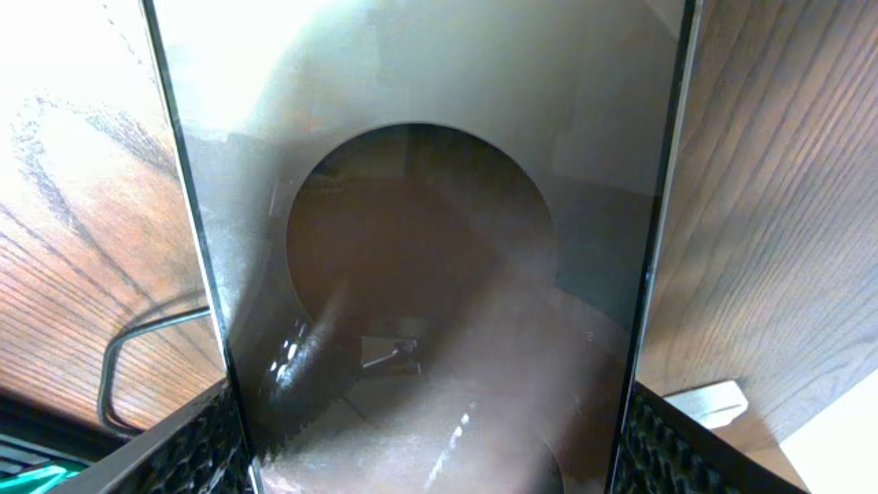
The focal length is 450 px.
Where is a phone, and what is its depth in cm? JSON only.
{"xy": [428, 142], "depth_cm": 6.9}
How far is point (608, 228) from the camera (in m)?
0.072
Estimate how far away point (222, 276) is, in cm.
7.5
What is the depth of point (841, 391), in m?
0.623
